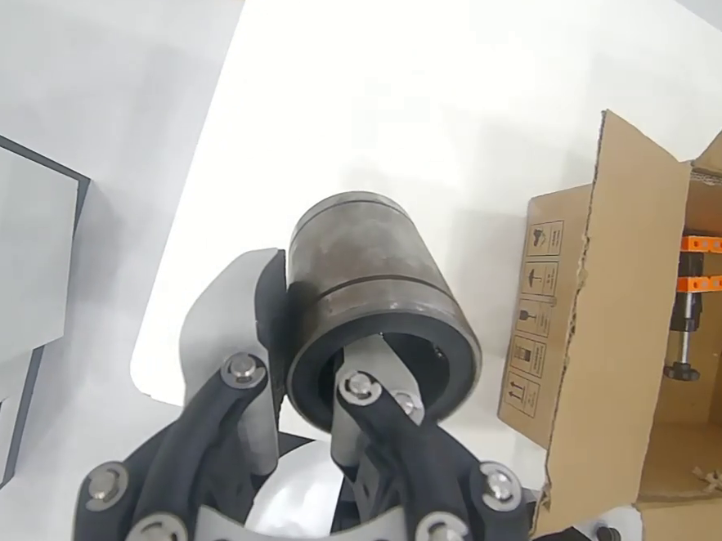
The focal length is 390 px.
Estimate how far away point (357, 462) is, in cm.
9.2
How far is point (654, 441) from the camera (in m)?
0.377
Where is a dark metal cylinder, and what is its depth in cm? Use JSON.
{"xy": [372, 270], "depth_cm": 10.9}
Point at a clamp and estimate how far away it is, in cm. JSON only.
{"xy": [693, 288], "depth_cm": 38.2}
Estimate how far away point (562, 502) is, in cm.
20.3
